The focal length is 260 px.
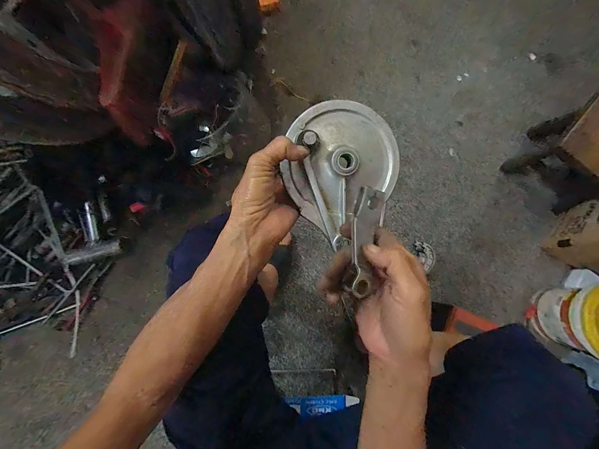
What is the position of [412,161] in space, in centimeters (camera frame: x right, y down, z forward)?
(36.7, -20.6, 83.9)

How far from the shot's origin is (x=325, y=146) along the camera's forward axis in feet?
0.91

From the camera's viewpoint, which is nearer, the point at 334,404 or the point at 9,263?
the point at 334,404

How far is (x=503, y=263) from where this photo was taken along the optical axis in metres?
0.75

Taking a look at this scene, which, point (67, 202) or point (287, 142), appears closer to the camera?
point (287, 142)

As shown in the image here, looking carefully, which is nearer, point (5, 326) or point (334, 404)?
point (334, 404)

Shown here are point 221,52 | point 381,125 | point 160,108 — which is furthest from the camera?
point 221,52

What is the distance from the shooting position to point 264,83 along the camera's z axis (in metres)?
0.87

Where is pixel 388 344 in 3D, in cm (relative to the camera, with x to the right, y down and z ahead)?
(7.6, 10.2, 22.1)

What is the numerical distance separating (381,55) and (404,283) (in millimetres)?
977

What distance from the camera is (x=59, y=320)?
74.4 cm

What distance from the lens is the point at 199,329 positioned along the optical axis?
0.26 m

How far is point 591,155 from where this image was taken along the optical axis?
71.1 centimetres

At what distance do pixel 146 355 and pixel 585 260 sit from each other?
1028 millimetres

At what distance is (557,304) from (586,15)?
1.38m

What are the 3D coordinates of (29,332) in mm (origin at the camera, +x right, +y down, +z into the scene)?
(-774, 308, 739)

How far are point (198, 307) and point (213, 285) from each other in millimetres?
28

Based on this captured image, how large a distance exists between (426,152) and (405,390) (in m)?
0.79

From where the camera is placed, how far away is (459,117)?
0.86 meters

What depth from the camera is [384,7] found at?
3.331ft

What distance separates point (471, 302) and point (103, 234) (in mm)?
1082

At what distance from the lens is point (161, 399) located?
0.27 m

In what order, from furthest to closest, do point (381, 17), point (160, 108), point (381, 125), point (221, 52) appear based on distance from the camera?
point (381, 17) → point (221, 52) → point (160, 108) → point (381, 125)
